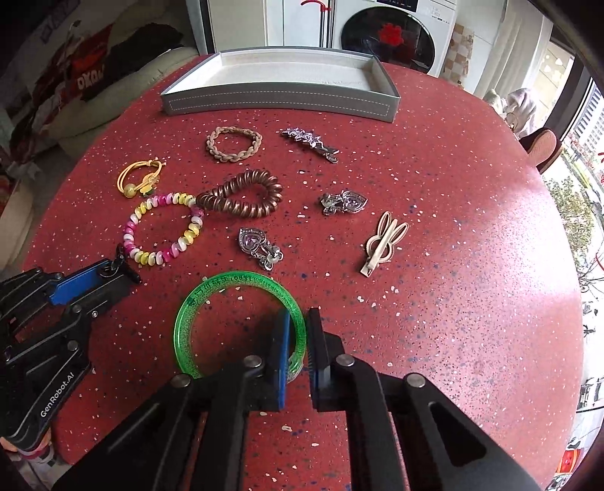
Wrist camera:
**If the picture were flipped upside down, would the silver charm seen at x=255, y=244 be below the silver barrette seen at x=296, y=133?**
No

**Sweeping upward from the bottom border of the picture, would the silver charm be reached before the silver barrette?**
Yes

